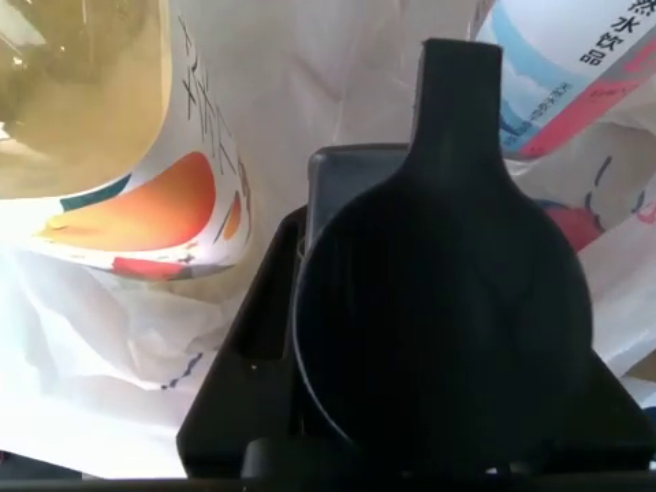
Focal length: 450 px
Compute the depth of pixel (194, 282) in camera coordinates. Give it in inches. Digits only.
7.5
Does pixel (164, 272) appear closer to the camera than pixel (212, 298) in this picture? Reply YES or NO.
YES
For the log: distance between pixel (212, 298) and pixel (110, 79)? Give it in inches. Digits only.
5.3
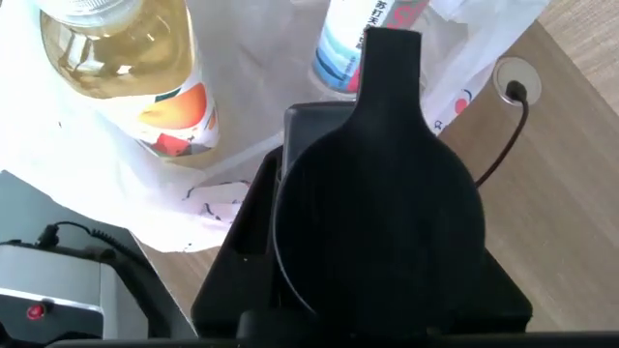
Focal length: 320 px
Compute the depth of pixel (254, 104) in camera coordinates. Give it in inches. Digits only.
11.5
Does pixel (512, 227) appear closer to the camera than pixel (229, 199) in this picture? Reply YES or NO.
NO
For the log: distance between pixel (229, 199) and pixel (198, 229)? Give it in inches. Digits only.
1.2
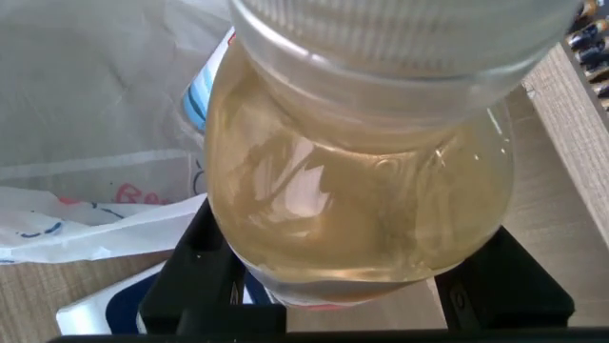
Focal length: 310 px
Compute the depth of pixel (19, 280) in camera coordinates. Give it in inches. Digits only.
7.8
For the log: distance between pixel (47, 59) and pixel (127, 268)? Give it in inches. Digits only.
6.9
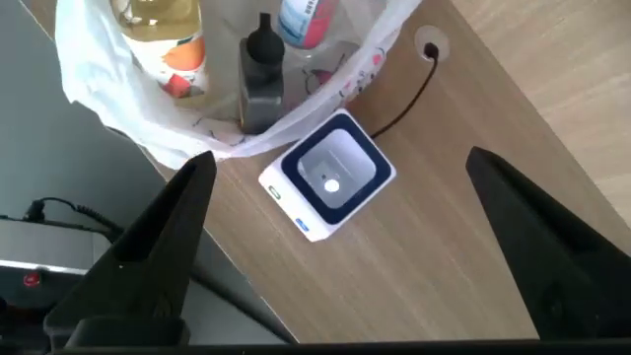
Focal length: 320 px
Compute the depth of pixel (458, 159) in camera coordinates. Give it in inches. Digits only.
18.1
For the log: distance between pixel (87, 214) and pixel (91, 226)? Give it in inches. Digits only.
1.2
